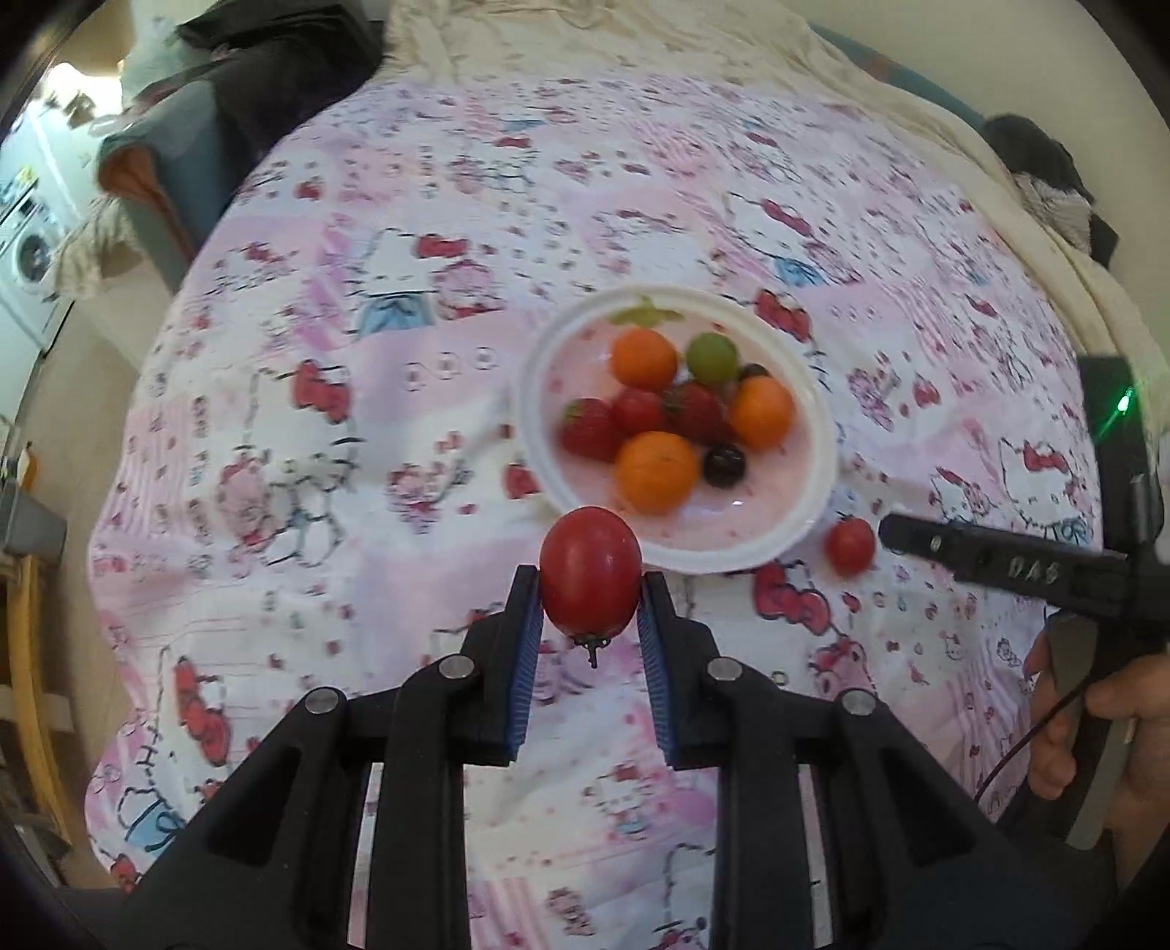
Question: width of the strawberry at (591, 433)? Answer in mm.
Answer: That'd be about 34 mm.

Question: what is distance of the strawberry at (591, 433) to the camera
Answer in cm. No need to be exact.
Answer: 24 cm.

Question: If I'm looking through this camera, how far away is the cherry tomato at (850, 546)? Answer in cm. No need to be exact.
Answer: I'd say 22 cm.

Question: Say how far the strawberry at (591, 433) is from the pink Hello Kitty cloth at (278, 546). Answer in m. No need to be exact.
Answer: Looks like 0.19 m.

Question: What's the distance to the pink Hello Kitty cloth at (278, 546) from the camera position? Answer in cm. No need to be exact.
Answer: It's 21 cm away.

